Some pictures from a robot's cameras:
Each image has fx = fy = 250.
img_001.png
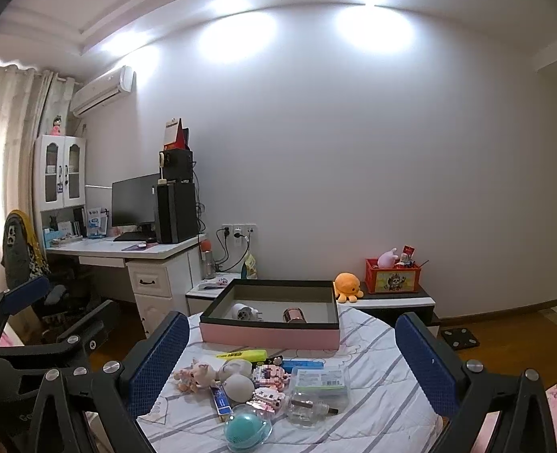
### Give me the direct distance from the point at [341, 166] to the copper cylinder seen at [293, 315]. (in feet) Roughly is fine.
~4 ft

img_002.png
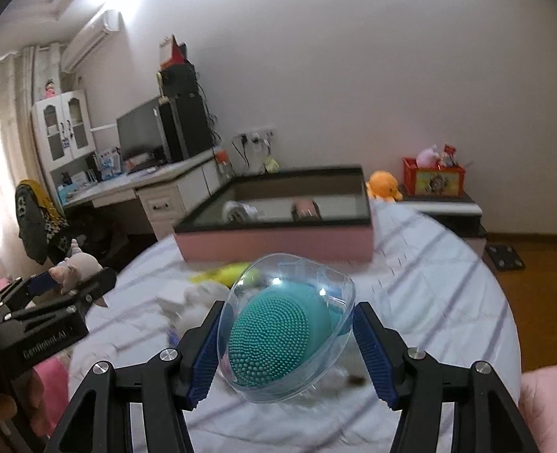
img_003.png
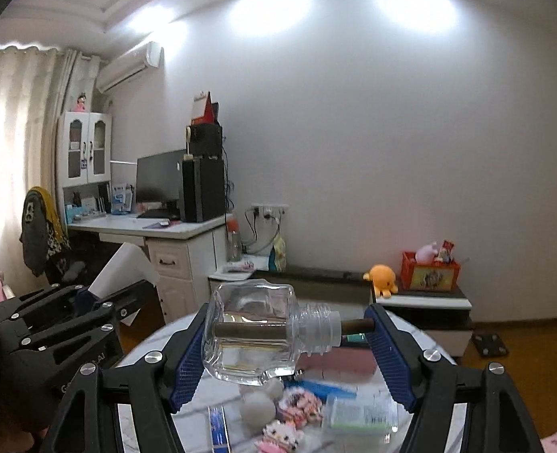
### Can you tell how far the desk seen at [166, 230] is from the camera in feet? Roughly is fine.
~4 ft

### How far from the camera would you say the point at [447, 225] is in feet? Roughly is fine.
~4 ft

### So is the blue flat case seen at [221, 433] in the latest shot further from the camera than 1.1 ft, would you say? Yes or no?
No

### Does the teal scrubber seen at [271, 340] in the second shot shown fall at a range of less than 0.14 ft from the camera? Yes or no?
No

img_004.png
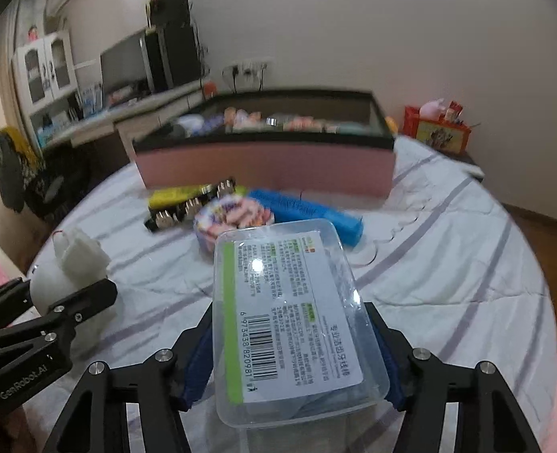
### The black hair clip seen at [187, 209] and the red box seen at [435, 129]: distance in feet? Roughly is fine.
~4 ft

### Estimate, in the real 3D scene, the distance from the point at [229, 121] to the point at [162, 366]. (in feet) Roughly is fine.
~1 ft

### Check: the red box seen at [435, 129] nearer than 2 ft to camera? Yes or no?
No

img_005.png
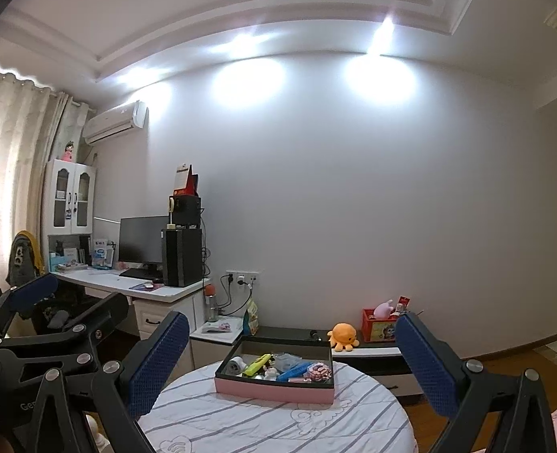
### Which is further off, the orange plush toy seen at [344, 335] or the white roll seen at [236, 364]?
The orange plush toy

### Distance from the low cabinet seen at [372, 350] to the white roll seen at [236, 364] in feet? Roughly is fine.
~3 ft

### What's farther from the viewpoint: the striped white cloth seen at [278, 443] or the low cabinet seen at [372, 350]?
The low cabinet

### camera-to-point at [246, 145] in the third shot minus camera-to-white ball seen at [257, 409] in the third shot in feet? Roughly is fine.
~4 ft

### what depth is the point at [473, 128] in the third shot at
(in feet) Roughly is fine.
~4 ft

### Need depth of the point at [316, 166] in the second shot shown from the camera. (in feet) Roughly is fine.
~5 ft

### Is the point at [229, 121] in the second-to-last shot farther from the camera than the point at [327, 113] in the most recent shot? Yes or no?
No

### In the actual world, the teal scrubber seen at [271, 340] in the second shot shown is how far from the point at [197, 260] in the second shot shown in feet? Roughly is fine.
~1 ft

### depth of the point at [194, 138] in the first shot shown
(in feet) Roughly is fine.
~5 ft

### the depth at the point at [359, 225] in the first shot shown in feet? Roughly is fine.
~5 ft

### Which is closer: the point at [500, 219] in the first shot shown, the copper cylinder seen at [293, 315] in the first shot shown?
The copper cylinder seen at [293, 315] in the first shot shown

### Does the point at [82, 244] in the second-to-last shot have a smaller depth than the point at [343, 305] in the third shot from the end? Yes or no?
Yes

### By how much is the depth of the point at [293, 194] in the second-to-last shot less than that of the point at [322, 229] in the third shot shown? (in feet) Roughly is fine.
4 ft

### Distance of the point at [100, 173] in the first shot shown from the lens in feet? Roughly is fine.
~6 ft

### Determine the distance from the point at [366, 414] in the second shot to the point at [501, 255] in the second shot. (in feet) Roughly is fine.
~5 ft

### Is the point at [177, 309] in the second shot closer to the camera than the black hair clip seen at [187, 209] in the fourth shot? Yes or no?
No

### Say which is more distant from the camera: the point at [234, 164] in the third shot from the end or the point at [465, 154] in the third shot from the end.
The point at [234, 164] in the third shot from the end

